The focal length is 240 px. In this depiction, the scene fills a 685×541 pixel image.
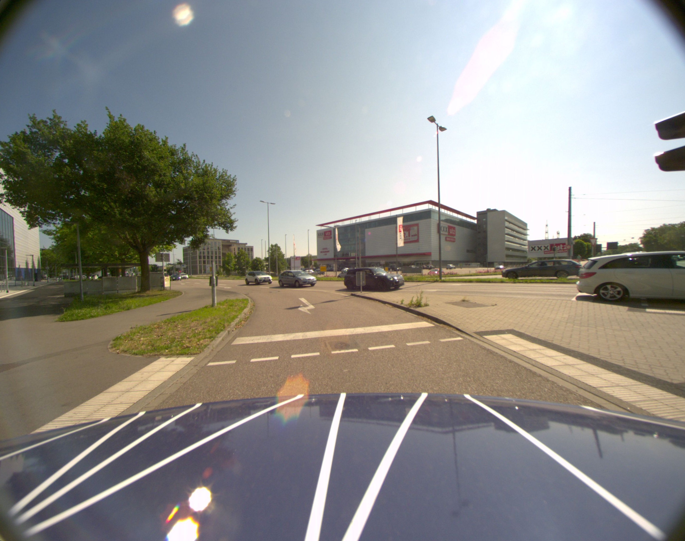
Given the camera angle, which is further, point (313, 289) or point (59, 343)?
point (313, 289)

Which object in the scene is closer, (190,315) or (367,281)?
(190,315)

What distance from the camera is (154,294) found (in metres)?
17.2

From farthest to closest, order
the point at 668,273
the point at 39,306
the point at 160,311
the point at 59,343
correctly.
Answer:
the point at 39,306 → the point at 160,311 → the point at 668,273 → the point at 59,343

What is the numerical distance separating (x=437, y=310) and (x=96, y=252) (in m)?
55.9

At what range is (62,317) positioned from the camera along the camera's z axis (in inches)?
384

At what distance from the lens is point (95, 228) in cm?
1816

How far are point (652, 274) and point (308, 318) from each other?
10491 millimetres

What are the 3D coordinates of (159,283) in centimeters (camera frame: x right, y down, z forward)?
(-1623, 92, 2122)

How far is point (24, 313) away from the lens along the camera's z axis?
11.5 metres

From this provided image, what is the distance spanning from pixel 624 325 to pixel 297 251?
61.2 m

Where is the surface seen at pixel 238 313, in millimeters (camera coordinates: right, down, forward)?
(-4005, 1524, 9164)

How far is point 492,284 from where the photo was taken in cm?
1490

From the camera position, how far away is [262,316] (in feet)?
29.6

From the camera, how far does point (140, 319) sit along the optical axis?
361 inches

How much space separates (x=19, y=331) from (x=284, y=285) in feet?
49.2

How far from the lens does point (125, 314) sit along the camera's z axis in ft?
33.7

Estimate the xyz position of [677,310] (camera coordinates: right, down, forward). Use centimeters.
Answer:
(910, 102, 655)

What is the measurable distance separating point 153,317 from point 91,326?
1648 millimetres

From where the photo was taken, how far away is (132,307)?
11.0 m

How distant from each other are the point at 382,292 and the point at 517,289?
676cm

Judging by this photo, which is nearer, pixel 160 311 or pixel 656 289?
pixel 656 289

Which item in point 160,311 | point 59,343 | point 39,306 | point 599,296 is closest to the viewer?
point 59,343
